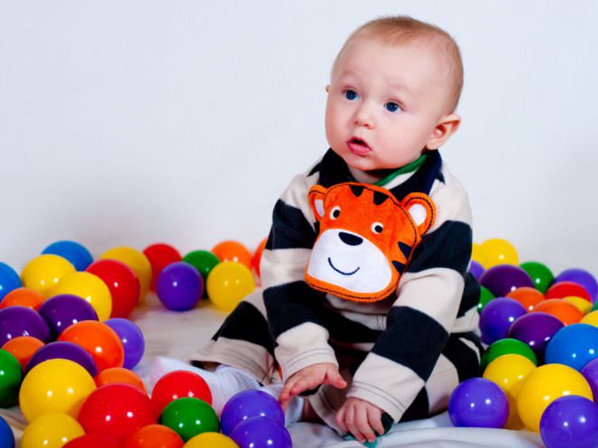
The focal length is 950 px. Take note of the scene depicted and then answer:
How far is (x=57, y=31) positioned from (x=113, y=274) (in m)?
1.33

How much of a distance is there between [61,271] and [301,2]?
4.95 ft

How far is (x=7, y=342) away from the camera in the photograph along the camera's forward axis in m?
2.11

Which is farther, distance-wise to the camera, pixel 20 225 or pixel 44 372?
pixel 20 225

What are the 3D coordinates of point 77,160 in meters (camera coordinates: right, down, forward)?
(-0.81, -0.23, 3.49)

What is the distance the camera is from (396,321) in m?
1.82

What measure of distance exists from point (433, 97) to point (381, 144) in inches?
5.3

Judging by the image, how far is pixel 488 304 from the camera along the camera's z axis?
248 cm

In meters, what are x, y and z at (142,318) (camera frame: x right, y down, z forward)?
(-0.44, 0.27, 2.70)

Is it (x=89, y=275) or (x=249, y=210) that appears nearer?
(x=89, y=275)

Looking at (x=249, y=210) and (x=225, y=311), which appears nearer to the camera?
(x=225, y=311)

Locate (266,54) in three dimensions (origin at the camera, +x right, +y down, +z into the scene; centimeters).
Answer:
(-12, -64, 361)

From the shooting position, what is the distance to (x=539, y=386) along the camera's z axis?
1.86 m

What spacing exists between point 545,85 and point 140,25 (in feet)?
5.04

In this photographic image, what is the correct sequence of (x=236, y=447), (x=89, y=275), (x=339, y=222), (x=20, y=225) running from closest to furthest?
(x=236, y=447)
(x=339, y=222)
(x=89, y=275)
(x=20, y=225)

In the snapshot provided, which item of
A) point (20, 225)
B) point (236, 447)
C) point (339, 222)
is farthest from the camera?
point (20, 225)

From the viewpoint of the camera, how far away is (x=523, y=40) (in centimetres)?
358

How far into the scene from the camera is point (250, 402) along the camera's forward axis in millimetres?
1785

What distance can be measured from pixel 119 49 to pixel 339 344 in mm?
1949

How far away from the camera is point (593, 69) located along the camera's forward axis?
357cm

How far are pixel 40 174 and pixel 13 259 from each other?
1.20ft

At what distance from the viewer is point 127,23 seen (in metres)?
3.56

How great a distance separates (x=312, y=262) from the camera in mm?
1929
